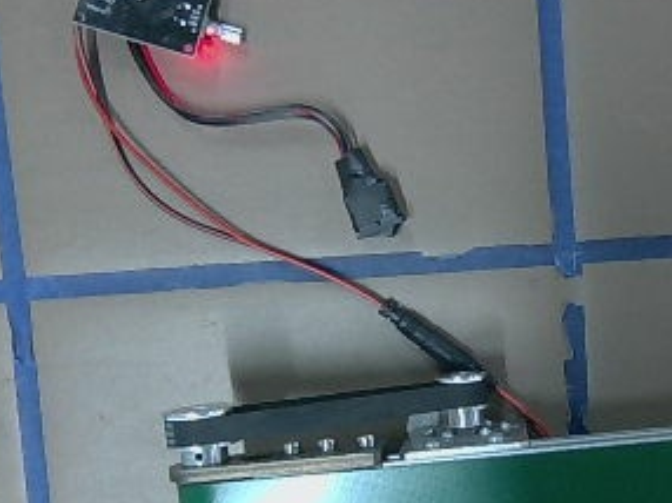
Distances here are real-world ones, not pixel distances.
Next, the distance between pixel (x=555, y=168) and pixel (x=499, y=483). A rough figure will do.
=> Around 14 cm.
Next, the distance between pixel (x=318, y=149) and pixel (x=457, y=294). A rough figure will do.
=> Around 9 cm.
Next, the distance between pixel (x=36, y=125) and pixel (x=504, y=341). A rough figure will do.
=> Around 22 cm.
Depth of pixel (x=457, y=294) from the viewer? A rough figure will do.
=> Estimated at 47 cm.
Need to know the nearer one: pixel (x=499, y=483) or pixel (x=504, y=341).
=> pixel (x=499, y=483)
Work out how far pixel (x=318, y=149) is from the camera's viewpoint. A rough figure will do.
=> The camera is 48 cm from pixel (x=318, y=149).
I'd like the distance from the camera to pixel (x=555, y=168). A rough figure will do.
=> It's roughly 47 cm from the lens.
